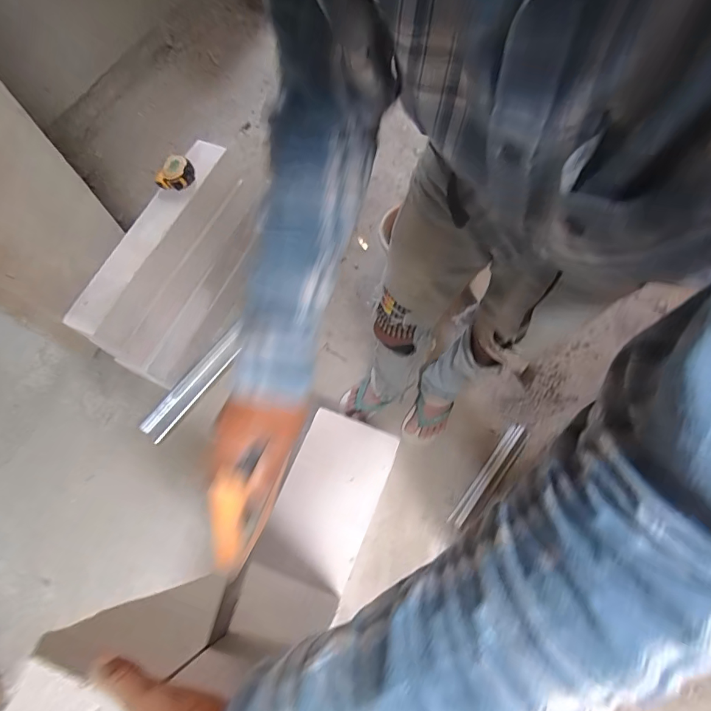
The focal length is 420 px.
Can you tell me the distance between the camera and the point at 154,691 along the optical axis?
9.45 inches

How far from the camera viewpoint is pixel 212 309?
128.8 cm

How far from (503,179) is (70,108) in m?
1.817

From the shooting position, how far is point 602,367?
125.8 centimetres

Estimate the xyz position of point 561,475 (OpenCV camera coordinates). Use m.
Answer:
(0.085, 0.050, 0.173)

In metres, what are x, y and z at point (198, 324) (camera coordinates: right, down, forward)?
(-0.480, -0.092, 1.256)

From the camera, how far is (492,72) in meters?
0.229

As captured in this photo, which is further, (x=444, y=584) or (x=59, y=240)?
(x=59, y=240)

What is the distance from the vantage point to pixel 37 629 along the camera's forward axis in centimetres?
103.5

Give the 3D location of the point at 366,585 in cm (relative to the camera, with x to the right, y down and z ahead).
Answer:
(2.8, 60.7, 106.5)

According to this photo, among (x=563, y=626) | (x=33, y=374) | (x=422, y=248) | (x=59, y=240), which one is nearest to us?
(x=563, y=626)

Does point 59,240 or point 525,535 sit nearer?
point 525,535

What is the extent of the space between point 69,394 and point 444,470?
1.168 meters

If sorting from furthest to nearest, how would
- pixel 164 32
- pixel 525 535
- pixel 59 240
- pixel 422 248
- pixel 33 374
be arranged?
1. pixel 164 32
2. pixel 33 374
3. pixel 59 240
4. pixel 422 248
5. pixel 525 535

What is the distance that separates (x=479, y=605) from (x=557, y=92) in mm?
239

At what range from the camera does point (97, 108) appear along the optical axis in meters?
1.582

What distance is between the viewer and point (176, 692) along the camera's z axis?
0.242 meters

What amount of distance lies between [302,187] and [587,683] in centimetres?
33.6

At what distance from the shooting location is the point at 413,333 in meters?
0.744

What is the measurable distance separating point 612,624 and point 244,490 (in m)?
0.258

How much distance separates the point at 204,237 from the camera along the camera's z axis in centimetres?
114.4

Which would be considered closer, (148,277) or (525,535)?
(525,535)
